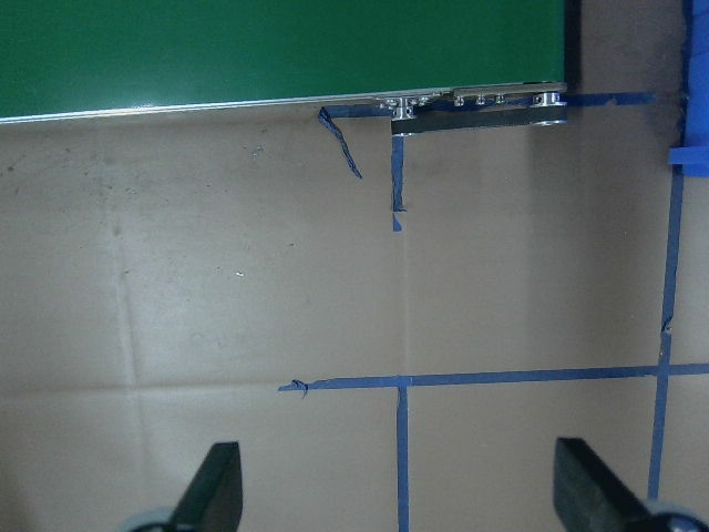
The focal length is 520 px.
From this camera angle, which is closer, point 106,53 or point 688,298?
point 106,53

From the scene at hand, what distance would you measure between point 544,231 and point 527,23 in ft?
0.565

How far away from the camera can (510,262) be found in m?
0.452

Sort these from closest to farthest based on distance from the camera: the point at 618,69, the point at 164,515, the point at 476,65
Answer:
the point at 476,65, the point at 618,69, the point at 164,515

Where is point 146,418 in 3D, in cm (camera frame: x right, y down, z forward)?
(-19.5, 14.2, 47.9)

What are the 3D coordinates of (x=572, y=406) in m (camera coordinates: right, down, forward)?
(0.199, 0.130, 0.476)

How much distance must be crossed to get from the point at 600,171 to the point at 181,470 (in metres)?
0.467

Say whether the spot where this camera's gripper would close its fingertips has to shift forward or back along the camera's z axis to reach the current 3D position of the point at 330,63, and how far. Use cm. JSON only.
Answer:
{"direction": "forward", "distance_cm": 19.4}

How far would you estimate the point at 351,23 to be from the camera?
35.0 centimetres

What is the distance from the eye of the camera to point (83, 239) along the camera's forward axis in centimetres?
44.8

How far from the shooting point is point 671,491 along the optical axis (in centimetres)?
49.2

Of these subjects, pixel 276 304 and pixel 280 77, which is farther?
pixel 276 304

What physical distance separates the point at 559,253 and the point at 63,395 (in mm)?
467

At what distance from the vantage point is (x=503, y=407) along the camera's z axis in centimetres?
47.6

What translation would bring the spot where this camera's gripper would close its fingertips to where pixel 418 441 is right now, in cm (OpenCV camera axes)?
(4.6, 10.7, 32.3)

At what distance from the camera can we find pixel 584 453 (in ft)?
0.433

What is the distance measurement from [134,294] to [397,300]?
23.3 cm

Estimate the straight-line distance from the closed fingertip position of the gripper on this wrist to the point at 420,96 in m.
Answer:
0.265

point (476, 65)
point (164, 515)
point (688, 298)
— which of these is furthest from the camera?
point (164, 515)

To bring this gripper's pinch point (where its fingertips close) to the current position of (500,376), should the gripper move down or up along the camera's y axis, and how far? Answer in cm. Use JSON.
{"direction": "down", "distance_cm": 4.3}

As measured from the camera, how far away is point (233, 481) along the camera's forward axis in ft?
0.452

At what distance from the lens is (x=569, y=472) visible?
0.135m

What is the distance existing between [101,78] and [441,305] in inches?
12.53

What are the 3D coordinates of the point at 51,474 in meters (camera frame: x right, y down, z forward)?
(-0.292, 0.200, 0.490)

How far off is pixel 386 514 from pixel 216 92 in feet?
1.332

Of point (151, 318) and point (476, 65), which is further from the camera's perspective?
point (151, 318)

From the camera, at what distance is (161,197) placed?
44.1 cm
